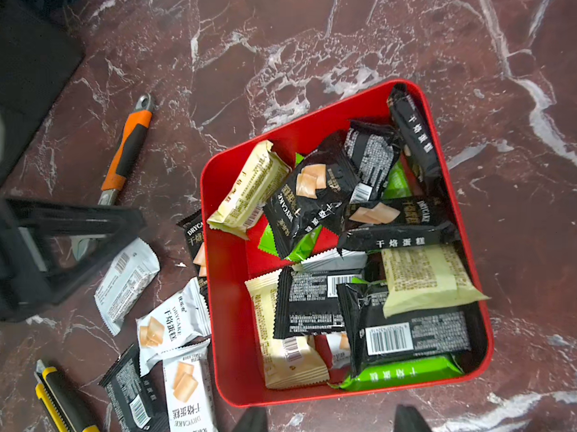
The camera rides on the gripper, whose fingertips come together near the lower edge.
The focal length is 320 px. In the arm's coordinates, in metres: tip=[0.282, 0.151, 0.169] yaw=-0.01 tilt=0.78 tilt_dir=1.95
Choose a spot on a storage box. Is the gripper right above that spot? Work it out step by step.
Storage box: at (237, 262)
Spot straight below the gripper: (391, 374)
Gap right in the image ≈ -0.141 m
Gap up in the image ≈ 0.078 m
Image right, in the arm's axes = (cos(yaw), sin(yaw)) = (cos(-0.01), sin(-0.01)) = (1.000, -0.010)
Image up, in the arm's axes = (-sin(yaw), cos(yaw)) = (0.010, 1.000)
Move = gap right × image right + gap up × image up = -0.141 × (1.000, -0.010) + 0.078 × (0.010, 1.000) = (-0.140, 0.079) m
Target = tip + move = (0.282, 0.151) + (-0.140, 0.079) = (0.142, 0.230) m
Distance to move = √((-0.140)² + 0.079²) = 0.161 m
Lined up (within 0.02 m)? 0.161 ≥ 0.02, so no
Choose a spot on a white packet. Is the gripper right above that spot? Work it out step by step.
White packet: at (134, 268)
Spot straight below the gripper: (391, 374)
Gap right in the image ≈ -0.271 m
Gap up in the image ≈ 0.078 m
Image right, in the arm's axes = (cos(yaw), sin(yaw)) = (cos(-0.01), sin(-0.01)) = (1.000, -0.010)
Image up, in the arm's axes = (-sin(yaw), cos(yaw)) = (0.010, 1.000)
Move = gap right × image right + gap up × image up = -0.271 × (1.000, -0.010) + 0.078 × (0.010, 1.000) = (-0.270, 0.081) m
Target = tip + move = (0.282, 0.151) + (-0.270, 0.081) = (0.012, 0.232) m
Distance to move = √((-0.270)² + 0.081²) = 0.282 m
Lined up (within 0.02 m)? 0.282 ≥ 0.02, so no
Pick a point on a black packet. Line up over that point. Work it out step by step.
Black packet: at (140, 408)
Spot straight below the gripper: (391, 374)
Gap right in the image ≈ -0.245 m
Gap up in the image ≈ -0.046 m
Image right, in the arm's axes = (cos(yaw), sin(yaw)) = (cos(-0.01), sin(-0.01)) = (1.000, -0.010)
Image up, in the arm's axes = (-sin(yaw), cos(yaw)) = (0.010, 1.000)
Move = gap right × image right + gap up × image up = -0.245 × (1.000, -0.010) + (-0.046) × (0.010, 1.000) = (-0.245, -0.044) m
Target = tip + move = (0.282, 0.151) + (-0.245, -0.044) = (0.037, 0.107) m
Distance to move = √((-0.245)² + (-0.044)²) = 0.249 m
Lined up to begin with (within 0.02 m)? 0.249 ≥ 0.02, so no
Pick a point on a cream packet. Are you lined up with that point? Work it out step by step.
Cream packet: at (265, 170)
Spot straight below the gripper: (391, 374)
Gap right in the image ≈ -0.097 m
Gap up in the image ≈ 0.141 m
Image right, in the arm's axes = (cos(yaw), sin(yaw)) = (cos(-0.01), sin(-0.01)) = (1.000, -0.010)
Image up, in the arm's axes = (-sin(yaw), cos(yaw)) = (0.010, 1.000)
Move = gap right × image right + gap up × image up = -0.097 × (1.000, -0.010) + 0.141 × (0.010, 1.000) = (-0.096, 0.142) m
Target = tip + move = (0.282, 0.151) + (-0.096, 0.142) = (0.186, 0.293) m
Distance to move = √((-0.096)² + 0.142²) = 0.171 m
Lined up (within 0.02 m)? 0.171 ≥ 0.02, so no
